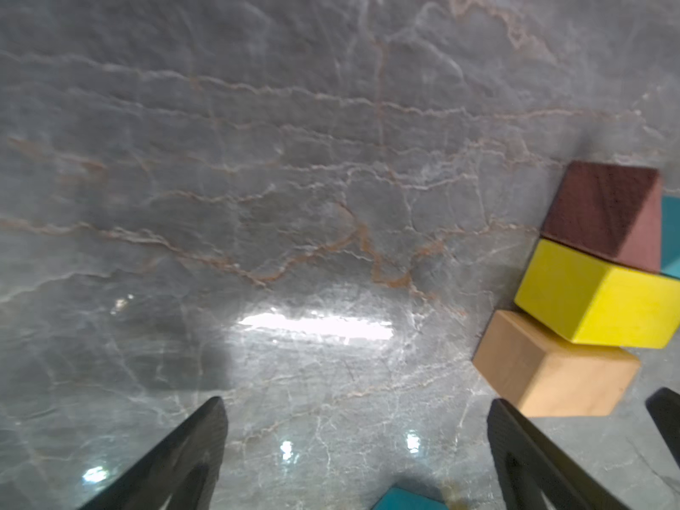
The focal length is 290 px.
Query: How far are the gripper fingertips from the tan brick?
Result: Around 7.6 cm.
